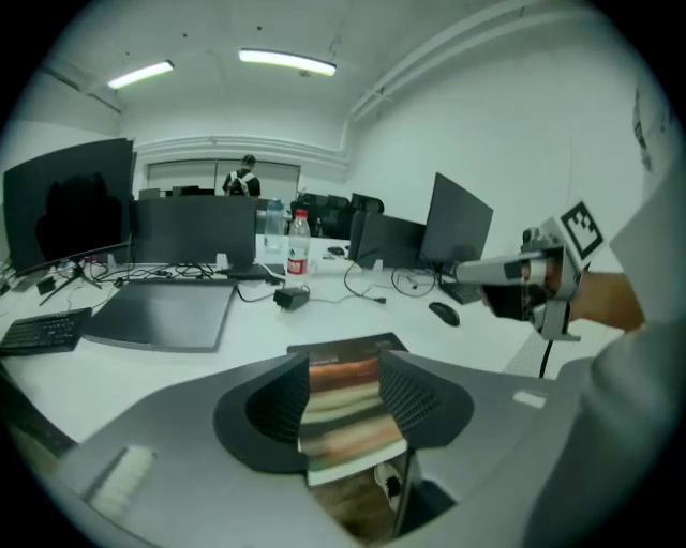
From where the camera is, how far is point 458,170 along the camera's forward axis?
44.73 inches

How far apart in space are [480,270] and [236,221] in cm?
60.1

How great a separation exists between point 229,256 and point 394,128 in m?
2.740

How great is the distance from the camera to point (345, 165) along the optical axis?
309.0 cm

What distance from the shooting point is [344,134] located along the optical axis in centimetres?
237.8

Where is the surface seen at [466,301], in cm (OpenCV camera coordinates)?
(49.1, 11.0, 52.8)

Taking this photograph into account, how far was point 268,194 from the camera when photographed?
303.4 centimetres

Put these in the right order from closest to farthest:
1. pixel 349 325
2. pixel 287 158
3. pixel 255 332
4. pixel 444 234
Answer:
pixel 255 332 → pixel 349 325 → pixel 444 234 → pixel 287 158

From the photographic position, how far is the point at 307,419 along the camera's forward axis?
16.6 centimetres

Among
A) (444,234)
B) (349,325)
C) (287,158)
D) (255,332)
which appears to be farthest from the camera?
(287,158)

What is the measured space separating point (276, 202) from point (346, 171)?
10.575 ft

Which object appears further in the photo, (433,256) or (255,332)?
(433,256)

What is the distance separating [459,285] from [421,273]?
0.197 metres

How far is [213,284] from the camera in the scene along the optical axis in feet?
1.194

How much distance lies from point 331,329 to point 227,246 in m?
0.435

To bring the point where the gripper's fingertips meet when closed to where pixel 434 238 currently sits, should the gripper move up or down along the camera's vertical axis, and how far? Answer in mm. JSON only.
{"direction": "up", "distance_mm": 197}

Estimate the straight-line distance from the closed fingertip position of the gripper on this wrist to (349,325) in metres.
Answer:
0.259

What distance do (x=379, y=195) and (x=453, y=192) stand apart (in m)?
1.863

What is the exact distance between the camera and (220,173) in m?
2.515

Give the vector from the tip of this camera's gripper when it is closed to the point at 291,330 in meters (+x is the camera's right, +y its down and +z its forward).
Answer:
(-0.109, 0.065, 0.205)

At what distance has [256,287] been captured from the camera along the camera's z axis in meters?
0.440

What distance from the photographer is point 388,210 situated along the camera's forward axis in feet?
6.774

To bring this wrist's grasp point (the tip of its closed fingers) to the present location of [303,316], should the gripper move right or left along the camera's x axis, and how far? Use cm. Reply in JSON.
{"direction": "left", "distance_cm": 9.2}

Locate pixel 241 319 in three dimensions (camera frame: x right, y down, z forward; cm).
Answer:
(-21.3, 10.1, 31.1)

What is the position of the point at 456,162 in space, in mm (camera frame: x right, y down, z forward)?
(1082, -1040, 1138)

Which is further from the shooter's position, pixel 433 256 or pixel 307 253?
pixel 433 256

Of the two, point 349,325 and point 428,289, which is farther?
point 428,289
